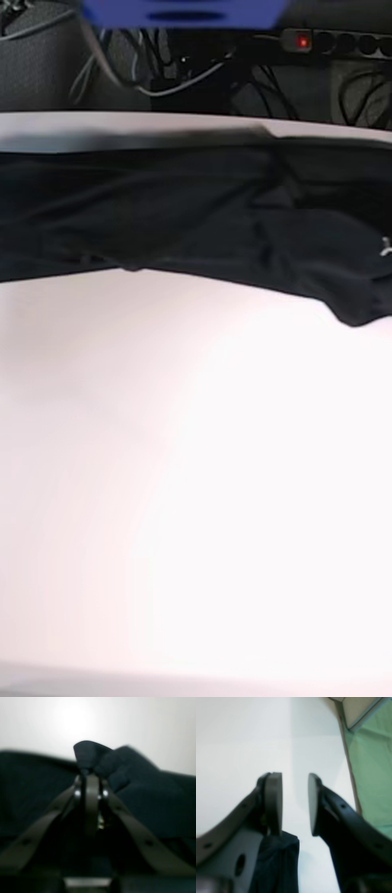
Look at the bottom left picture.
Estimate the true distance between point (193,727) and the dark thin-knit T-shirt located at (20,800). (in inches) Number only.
10.1

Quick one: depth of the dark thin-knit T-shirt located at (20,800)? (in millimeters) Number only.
167

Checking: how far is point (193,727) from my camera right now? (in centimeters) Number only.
22.0

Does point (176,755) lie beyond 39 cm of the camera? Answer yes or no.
no

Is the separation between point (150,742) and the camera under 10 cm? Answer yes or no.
no

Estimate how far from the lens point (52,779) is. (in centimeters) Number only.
17.5

